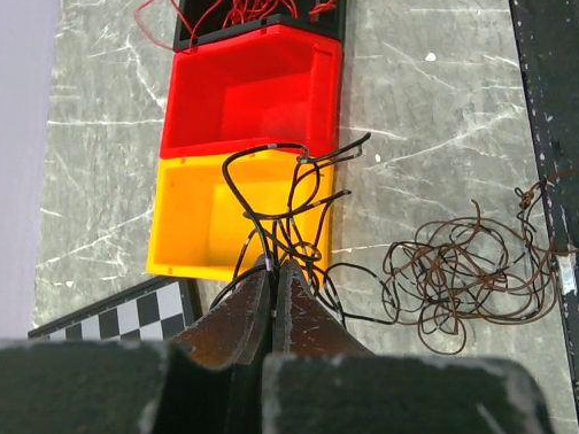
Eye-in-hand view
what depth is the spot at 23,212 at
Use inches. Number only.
27.9
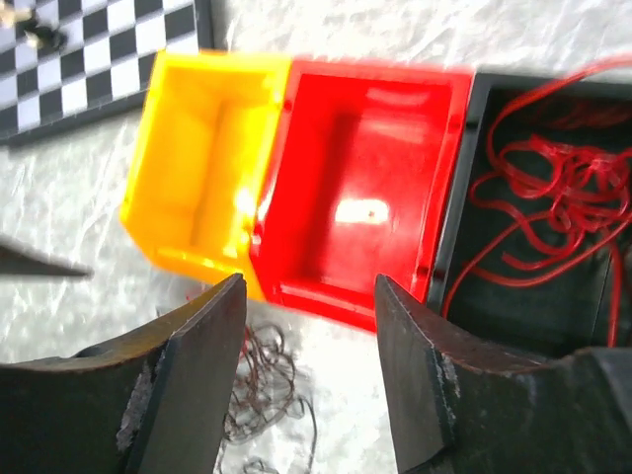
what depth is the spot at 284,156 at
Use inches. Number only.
10.6
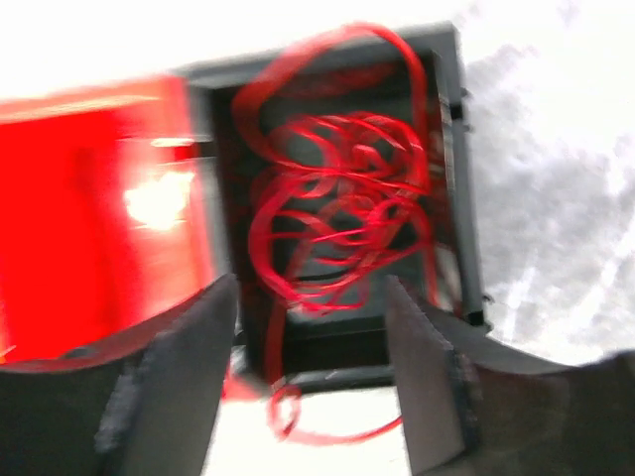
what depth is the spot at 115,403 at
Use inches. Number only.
2.5
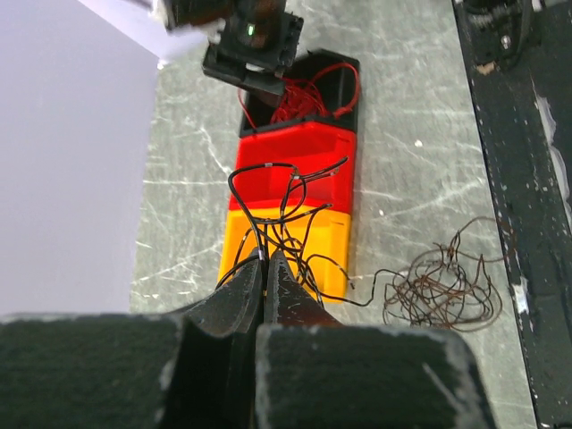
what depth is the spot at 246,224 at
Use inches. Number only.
21.7
